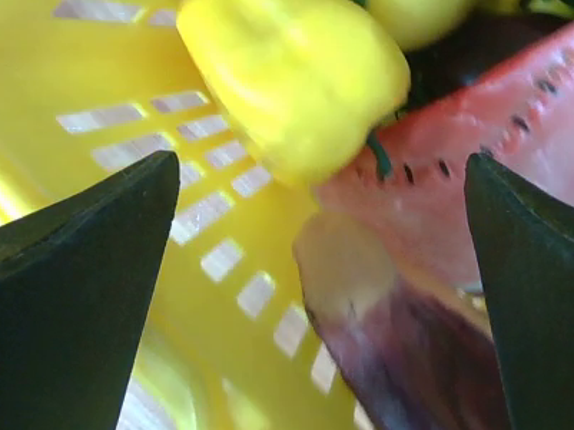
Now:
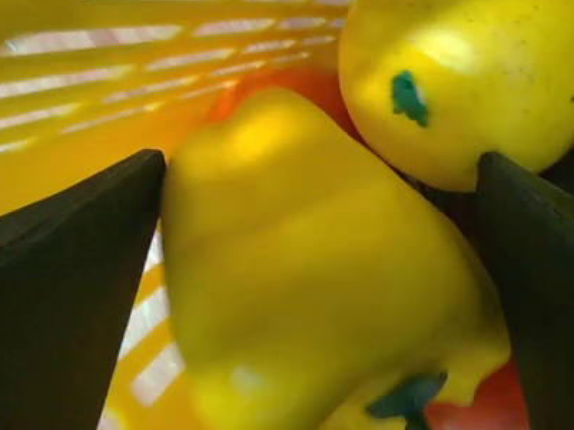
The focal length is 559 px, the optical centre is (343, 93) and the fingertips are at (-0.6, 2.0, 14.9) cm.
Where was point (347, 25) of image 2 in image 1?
out of view
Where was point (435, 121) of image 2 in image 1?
[371, 4]
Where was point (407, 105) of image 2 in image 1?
out of view
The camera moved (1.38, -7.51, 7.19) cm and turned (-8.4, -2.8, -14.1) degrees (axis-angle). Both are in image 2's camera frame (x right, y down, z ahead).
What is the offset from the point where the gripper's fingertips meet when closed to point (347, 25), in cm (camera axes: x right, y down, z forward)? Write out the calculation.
In image 1: out of view, so can't triangulate
Depth ≈ 16.6 cm
Right of the camera = (x - centre x) × depth / focal length = (347 - 343) × 16.6 / 559 = 0.1 cm
Down from the camera = (y - centre y) × depth / focal length = (25 - 93) × 16.6 / 559 = -2.0 cm
From the fingertips = (right, down, depth) - fingertips = (0.1, -2.0, 16.6) - (-0.6, 2.0, 14.9) = (0.7, -4.0, 1.7) cm
Between the fingers? no
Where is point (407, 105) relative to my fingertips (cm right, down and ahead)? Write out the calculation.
In image 1: out of view, so can't triangulate
Depth ≈ 14.6 cm
Right of the camera = (x - centre x) × depth / focal length = (407 - 343) × 14.6 / 559 = 1.7 cm
Down from the camera = (y - centre y) × depth / focal length = (105 - 93) × 14.6 / 559 = 0.3 cm
From the fingertips = (right, down, depth) - fingertips = (1.7, 0.3, 14.6) - (-0.6, 2.0, 14.9) = (2.3, -1.7, -0.3) cm
Between the fingers? maybe
